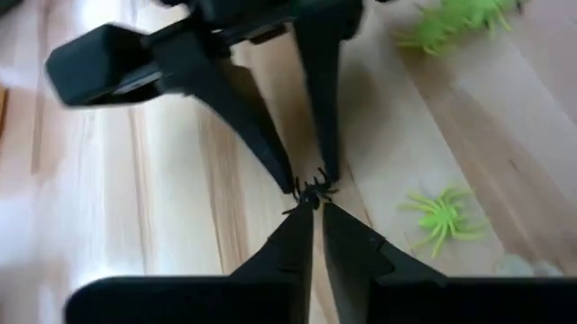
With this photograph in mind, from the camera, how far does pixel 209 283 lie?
0.035m

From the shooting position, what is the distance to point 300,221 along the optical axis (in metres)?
0.087

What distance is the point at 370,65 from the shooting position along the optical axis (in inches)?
6.29

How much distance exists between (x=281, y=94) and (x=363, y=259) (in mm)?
130

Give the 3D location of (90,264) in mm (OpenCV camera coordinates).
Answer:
(-136, 68, 197)

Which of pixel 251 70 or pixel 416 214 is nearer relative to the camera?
pixel 416 214

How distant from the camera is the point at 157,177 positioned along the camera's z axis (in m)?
0.196

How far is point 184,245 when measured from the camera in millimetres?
173

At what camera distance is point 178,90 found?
0.127 m

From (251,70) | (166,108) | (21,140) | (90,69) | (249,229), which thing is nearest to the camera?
(90,69)

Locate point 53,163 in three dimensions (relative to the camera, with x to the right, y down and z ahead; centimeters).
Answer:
(-20.1, -0.1, 24.4)

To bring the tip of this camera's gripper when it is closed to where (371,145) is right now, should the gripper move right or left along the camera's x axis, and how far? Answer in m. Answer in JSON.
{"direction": "right", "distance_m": 0.031}

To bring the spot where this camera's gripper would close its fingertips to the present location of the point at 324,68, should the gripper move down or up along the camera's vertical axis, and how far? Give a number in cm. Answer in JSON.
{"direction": "up", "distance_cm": 6.0}

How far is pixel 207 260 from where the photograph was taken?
6.47 inches

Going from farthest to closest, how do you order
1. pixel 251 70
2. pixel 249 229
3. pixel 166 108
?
pixel 166 108, pixel 251 70, pixel 249 229

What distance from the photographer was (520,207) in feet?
0.386

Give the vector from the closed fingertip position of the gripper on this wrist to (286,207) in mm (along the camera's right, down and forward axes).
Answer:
(-13, 4, 46)

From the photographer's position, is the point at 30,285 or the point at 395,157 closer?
the point at 395,157

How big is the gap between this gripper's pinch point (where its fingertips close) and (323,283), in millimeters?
48

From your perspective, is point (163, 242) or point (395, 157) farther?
point (163, 242)

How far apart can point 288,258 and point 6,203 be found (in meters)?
0.311

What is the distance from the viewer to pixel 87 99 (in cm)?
13.0

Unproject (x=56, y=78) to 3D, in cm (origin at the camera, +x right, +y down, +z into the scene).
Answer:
(-10.2, -3.8, 12.6)

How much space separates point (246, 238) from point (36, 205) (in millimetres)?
200

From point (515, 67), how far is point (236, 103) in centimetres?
12.8

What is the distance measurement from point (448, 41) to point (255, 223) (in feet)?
0.451

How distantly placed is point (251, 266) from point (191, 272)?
0.121 m
